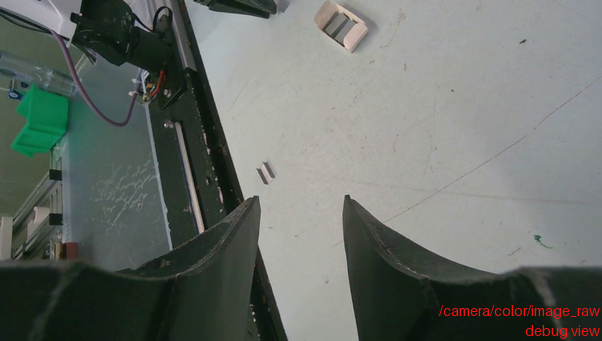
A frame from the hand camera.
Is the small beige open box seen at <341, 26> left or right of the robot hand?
right
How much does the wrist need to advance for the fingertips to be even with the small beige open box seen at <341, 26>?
26.3 cm
